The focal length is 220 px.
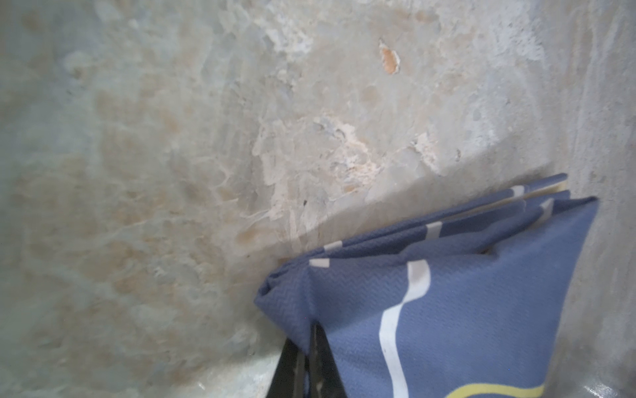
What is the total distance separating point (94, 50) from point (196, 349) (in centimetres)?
9.4

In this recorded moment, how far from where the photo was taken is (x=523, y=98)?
11.3 centimetres

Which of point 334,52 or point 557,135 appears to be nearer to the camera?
point 334,52

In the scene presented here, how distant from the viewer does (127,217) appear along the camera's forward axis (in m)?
0.069

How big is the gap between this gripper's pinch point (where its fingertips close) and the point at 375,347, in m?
0.031

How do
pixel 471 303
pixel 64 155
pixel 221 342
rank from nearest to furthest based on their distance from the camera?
pixel 64 155 → pixel 221 342 → pixel 471 303

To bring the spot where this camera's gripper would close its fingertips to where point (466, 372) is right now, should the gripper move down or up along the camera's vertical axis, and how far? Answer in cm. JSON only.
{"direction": "down", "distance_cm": 3.7}

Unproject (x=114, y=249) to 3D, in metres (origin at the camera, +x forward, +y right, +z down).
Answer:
(0.069, -0.062, 0.014)

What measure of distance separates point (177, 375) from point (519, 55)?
198 mm

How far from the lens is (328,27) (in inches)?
3.09

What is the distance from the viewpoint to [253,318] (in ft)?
0.286

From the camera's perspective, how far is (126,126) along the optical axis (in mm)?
65

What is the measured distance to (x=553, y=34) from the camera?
11.2 cm

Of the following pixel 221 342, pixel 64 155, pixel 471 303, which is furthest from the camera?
pixel 471 303

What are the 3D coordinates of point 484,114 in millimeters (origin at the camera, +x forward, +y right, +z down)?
(107, 83, -40)

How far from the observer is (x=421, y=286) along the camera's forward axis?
0.093 metres

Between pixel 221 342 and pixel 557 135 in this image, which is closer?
pixel 221 342

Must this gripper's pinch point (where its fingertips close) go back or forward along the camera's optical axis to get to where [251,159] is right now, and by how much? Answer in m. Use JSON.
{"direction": "back", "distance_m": 0.017}

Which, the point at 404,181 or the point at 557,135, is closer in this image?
the point at 404,181

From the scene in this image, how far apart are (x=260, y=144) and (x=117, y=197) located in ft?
0.150

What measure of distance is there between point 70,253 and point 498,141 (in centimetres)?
17.8

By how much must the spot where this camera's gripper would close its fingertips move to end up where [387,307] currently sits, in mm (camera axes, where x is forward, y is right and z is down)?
(-3, 31, -10)

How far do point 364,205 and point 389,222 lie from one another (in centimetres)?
1.5

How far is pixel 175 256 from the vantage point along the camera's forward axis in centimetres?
7.5

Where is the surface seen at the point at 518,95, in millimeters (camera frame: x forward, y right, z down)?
(112, 104, -51)

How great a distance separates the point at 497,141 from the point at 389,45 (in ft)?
0.243

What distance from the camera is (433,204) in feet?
0.350
